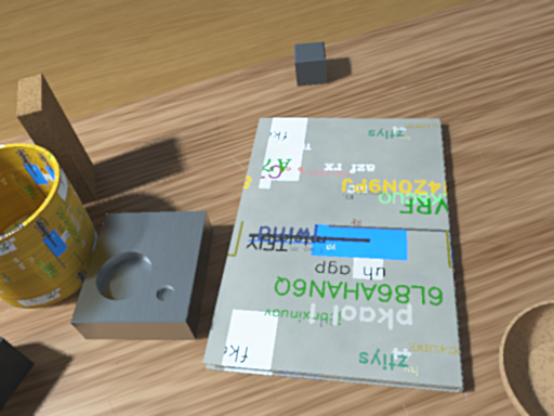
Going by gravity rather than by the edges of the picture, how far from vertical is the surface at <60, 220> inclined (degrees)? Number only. 1
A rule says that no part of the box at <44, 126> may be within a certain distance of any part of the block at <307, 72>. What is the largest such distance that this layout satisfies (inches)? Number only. 8
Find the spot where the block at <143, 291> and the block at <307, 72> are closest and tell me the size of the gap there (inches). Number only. 7
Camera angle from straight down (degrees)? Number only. 40
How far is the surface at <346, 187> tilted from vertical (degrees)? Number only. 90
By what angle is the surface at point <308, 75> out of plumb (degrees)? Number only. 0
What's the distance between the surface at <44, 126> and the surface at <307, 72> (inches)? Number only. 9
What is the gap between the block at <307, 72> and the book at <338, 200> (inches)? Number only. 2
